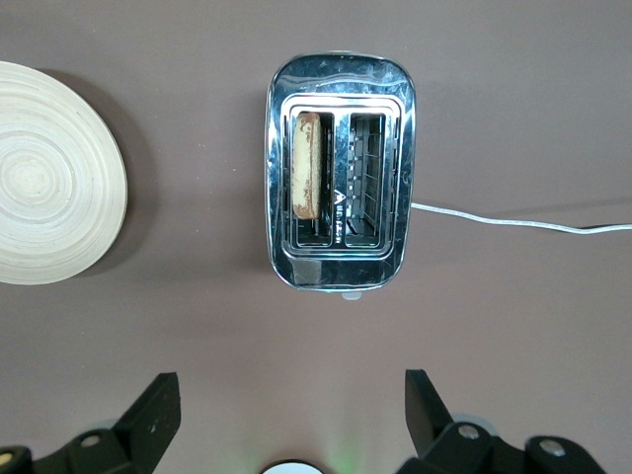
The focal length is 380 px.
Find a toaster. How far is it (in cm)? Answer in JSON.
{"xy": [341, 106], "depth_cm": 37.8}
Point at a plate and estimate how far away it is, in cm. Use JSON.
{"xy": [62, 170], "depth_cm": 54.1}
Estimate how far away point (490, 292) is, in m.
0.63
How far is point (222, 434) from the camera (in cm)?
67.7
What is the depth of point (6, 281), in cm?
55.5
